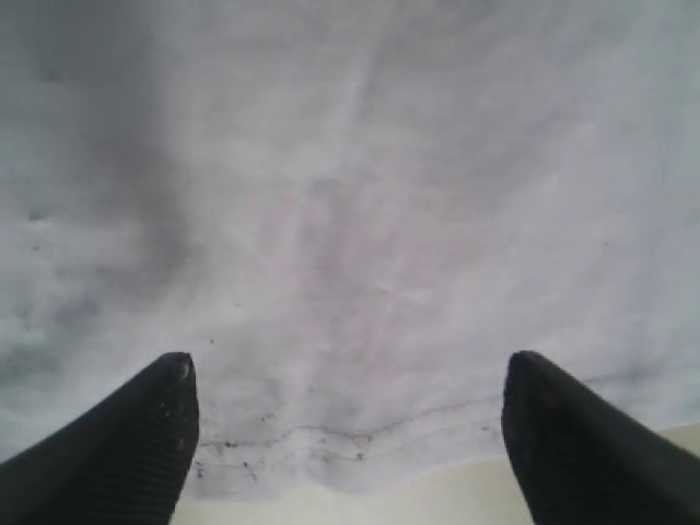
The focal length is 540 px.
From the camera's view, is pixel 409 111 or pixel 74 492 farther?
pixel 409 111

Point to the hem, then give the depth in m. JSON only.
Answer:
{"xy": [329, 443], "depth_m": 0.165}

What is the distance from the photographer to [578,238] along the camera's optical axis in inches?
6.17

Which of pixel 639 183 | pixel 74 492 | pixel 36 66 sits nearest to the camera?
pixel 74 492

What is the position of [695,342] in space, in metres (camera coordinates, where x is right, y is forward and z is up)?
(0.111, 0.174, -0.032)

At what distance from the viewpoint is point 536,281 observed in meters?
0.159

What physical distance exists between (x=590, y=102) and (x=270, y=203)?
0.089 m

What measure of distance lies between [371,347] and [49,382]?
0.287 ft

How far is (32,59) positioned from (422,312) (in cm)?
11.6

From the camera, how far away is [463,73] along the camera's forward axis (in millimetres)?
138

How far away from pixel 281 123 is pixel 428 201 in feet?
0.145

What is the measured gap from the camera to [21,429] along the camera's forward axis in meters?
0.147

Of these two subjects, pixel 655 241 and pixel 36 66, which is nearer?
pixel 36 66

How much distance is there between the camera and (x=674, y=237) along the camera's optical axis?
16.1cm

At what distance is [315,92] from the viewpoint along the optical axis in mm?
134

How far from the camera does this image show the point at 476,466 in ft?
0.576

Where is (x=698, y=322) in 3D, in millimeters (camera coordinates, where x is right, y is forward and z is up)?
(110, 172, -25)

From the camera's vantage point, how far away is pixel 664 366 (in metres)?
0.175
